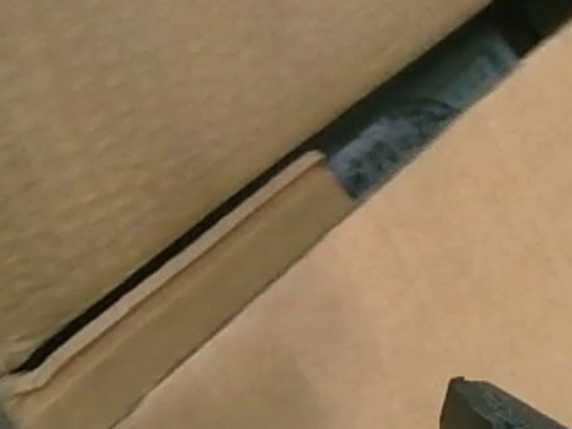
the spot at pixel (558, 289) range from camera:
23 centimeters.
the spot at pixel (520, 396) observed depth:
22 centimeters.
the spot at pixel (528, 80) depth (from camera):
22 centimeters.
depth diff the spot at pixel (274, 226) - the spot at pixel (93, 257):
4 centimeters.
the spot at pixel (192, 310) camera range:
20 centimeters.
the spot at pixel (305, 22) distance from viewpoint:
19 centimeters.
